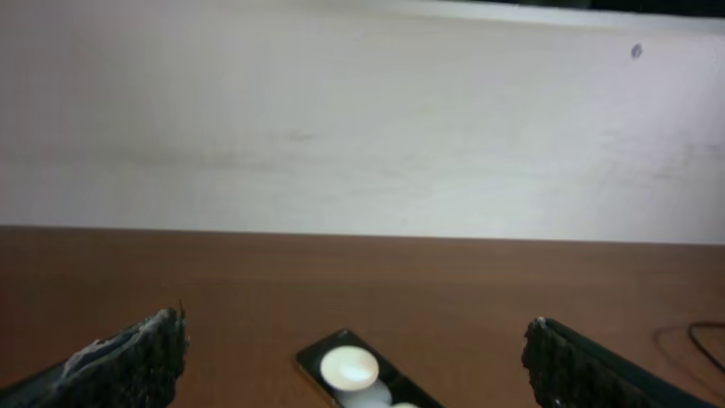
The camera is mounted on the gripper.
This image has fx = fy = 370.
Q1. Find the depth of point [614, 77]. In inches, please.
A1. 23.1 in.

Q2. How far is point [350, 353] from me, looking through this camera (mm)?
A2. It's roughly 376 mm from the lens.

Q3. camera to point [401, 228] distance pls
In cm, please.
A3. Around 65.7 cm.

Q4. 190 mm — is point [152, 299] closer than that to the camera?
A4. no

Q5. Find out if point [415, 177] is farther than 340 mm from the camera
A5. yes

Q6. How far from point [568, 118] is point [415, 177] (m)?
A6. I get 0.270 m.

